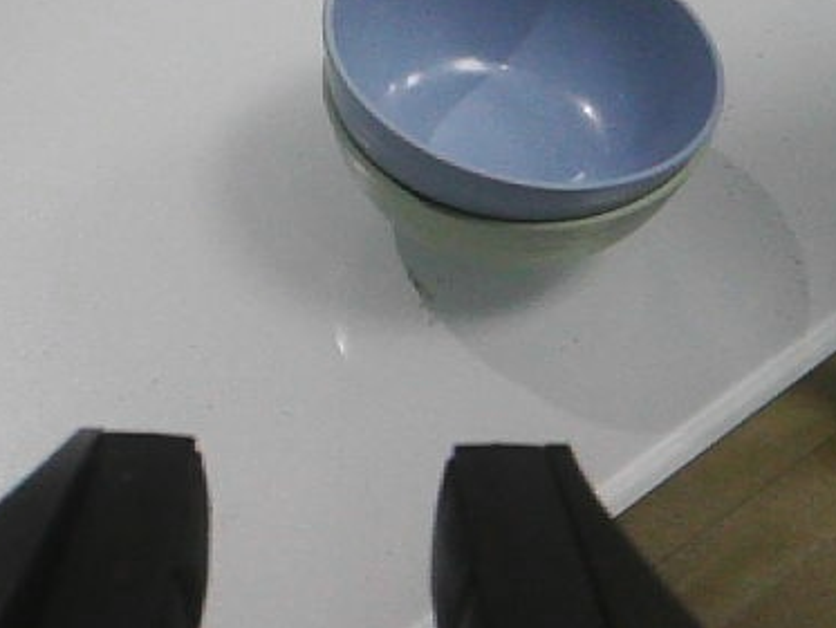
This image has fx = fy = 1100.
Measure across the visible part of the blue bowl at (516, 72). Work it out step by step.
Physical size ≈ 13.3 cm
Edges: (326, 70), (720, 70)
Size in the image = 720 − 326 = 394 px
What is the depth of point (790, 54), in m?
0.463
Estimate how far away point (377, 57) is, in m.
0.403
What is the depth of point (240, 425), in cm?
36.4
